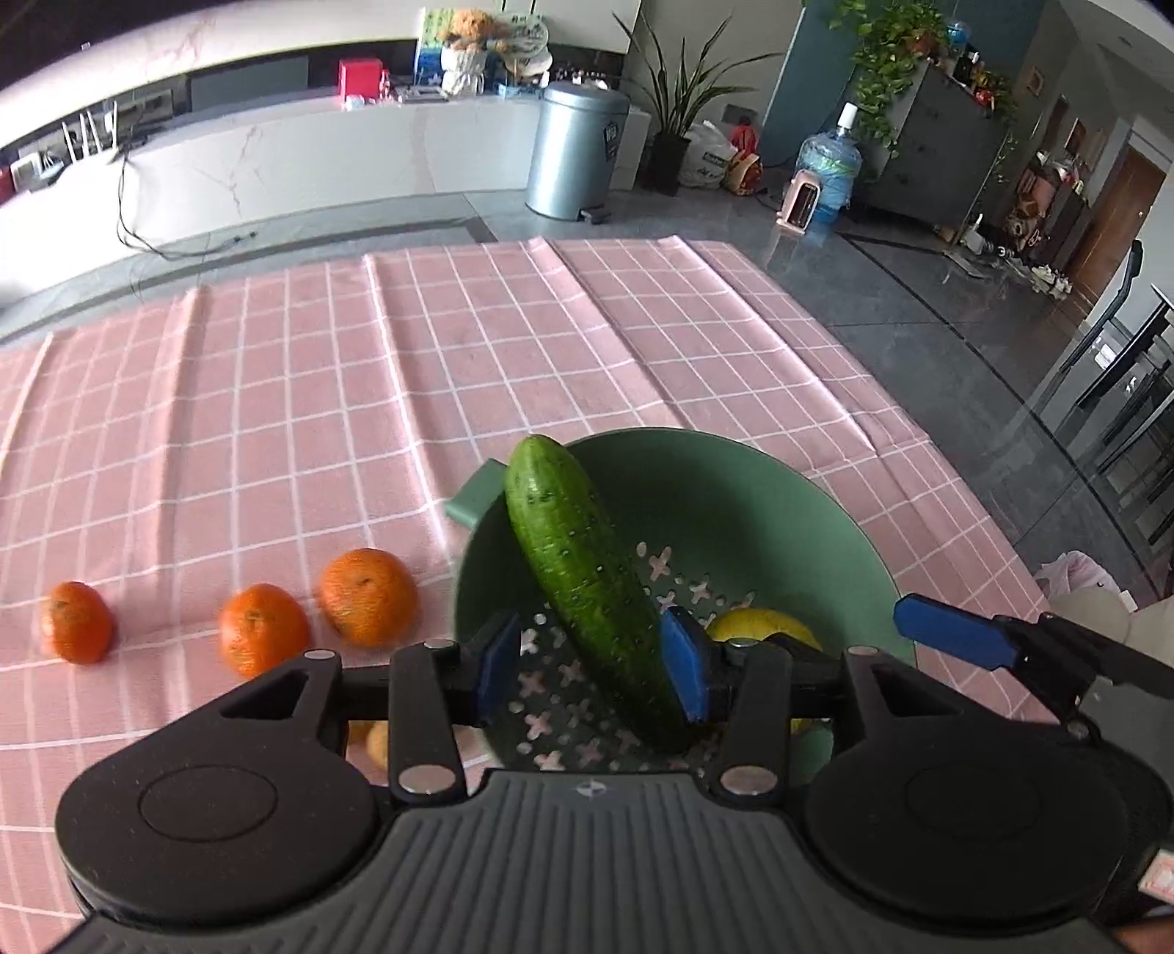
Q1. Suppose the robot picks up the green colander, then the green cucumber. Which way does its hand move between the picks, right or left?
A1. left

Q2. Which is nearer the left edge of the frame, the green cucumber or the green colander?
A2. the green cucumber

